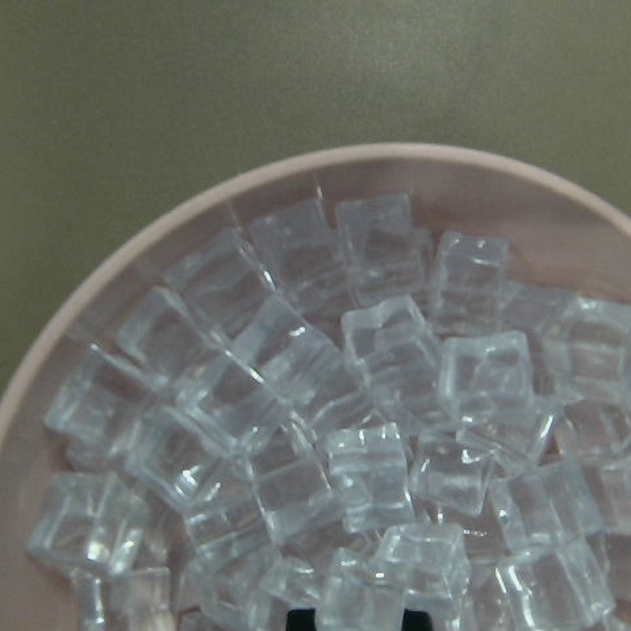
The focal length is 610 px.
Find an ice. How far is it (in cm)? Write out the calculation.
Location: (468, 268)
Edge pixels: (462, 334), (472, 236)
Size in the image = √((472 − 462)² + (334 − 236)²) = 99 px
True size ≈ 3.0 cm
Distance from the camera = focal length × true size ÷ size in the image = 610 × 3.0 ÷ 99 = 18.5 cm
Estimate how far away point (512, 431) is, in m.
0.183
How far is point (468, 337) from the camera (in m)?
0.181
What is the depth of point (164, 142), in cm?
22.7
